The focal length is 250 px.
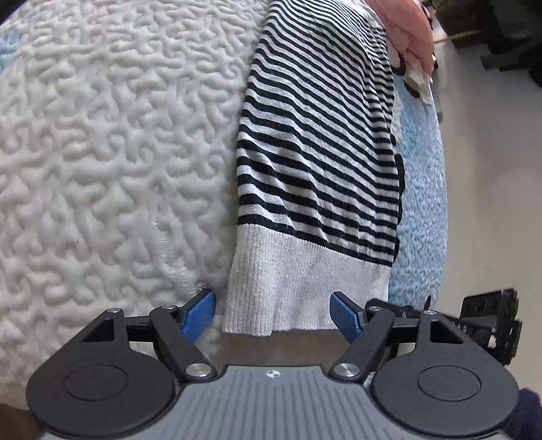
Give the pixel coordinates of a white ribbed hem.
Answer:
(298, 290)

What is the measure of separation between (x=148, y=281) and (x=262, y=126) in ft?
0.41

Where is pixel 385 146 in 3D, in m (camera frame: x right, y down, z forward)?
(0.124, -0.097, 0.248)

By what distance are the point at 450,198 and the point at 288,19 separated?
1143mm

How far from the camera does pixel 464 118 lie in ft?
2.99

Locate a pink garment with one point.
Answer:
(406, 30)

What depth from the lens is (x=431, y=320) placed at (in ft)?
0.26

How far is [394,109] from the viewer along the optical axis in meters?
0.31

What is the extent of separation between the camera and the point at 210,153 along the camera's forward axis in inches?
5.85

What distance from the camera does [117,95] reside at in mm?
110

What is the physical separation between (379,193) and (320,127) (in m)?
0.10

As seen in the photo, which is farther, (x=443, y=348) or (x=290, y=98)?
(x=290, y=98)

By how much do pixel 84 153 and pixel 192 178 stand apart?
0.07m

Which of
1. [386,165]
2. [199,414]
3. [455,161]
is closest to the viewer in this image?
[199,414]

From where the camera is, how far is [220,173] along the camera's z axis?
152 millimetres

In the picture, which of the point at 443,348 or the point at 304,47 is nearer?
the point at 443,348

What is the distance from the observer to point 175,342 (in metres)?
0.07

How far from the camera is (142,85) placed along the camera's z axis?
118 mm

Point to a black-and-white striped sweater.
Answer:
(314, 142)

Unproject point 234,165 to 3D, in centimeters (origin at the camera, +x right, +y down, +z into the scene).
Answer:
(-2.5, -4.4, 15.9)
